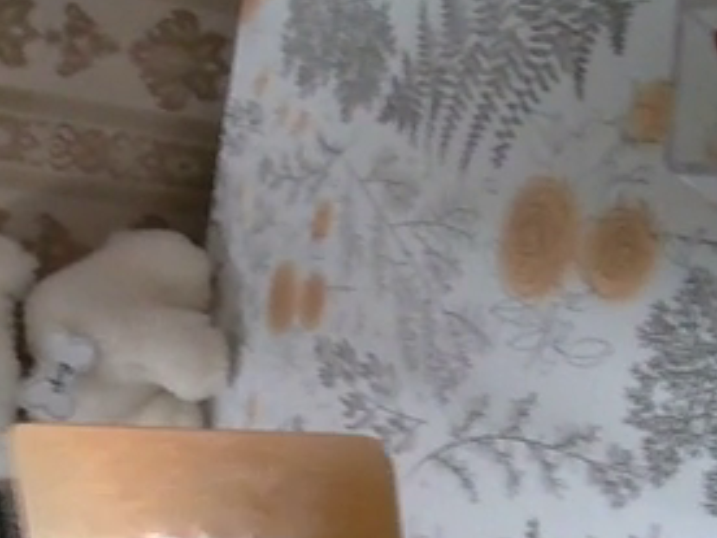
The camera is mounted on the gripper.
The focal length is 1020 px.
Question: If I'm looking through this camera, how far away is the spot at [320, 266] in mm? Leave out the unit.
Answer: 505

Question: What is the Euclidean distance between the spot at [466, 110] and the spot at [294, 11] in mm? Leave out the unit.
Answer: 209

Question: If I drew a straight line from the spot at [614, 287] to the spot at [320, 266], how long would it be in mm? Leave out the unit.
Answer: 212

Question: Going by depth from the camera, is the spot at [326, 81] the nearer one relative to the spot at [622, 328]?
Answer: No

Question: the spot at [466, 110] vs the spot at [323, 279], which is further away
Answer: spot at [323, 279]

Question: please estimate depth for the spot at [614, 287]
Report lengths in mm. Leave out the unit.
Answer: 314

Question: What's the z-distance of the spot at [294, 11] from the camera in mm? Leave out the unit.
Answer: 579

